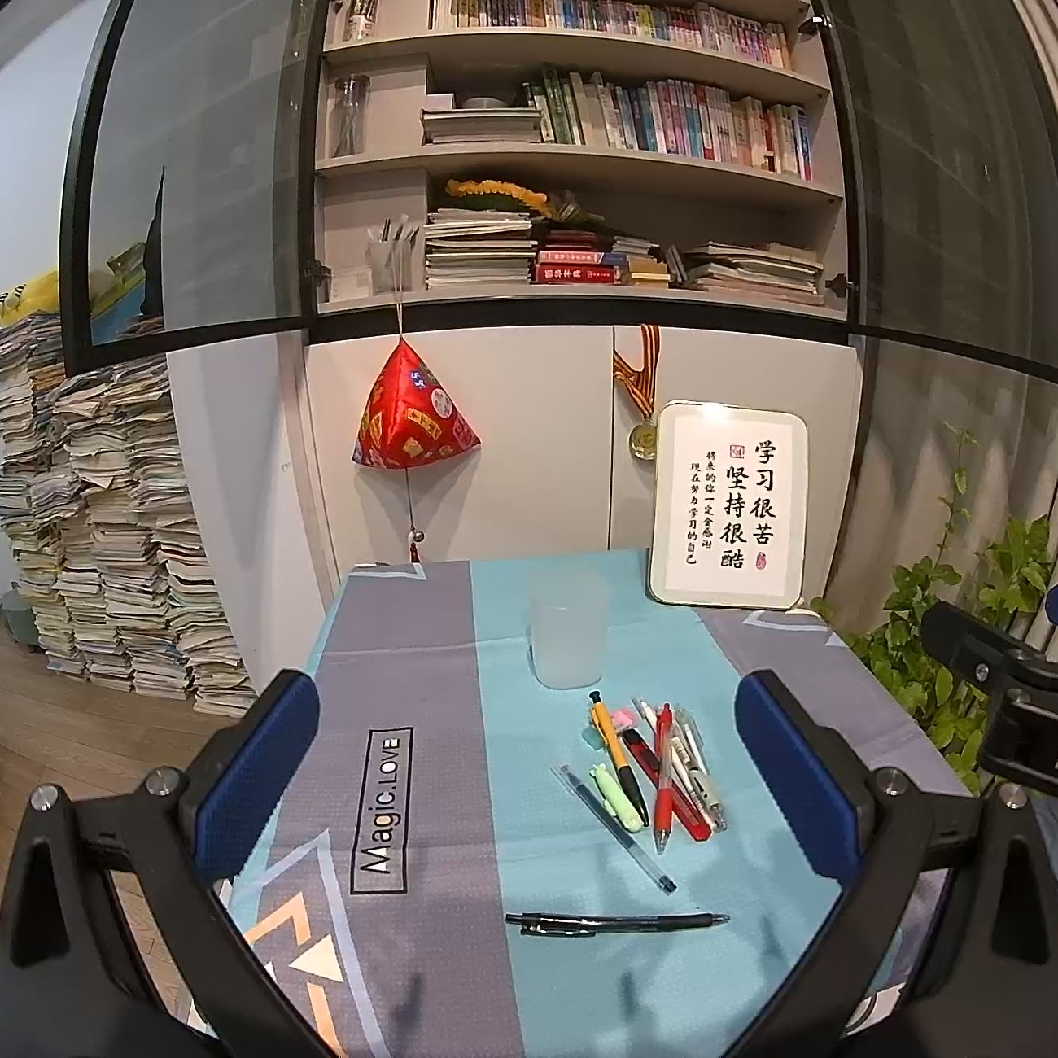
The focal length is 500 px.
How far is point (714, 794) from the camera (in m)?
0.314
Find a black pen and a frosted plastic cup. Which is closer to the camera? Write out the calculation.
Black pen: pixel (537, 924), depth ≈ 23.5 cm
Frosted plastic cup: pixel (564, 655), depth ≈ 43.2 cm
Depths: 23.5 < 43.2
Answer: black pen
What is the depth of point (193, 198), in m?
0.465
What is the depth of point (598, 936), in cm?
22.8
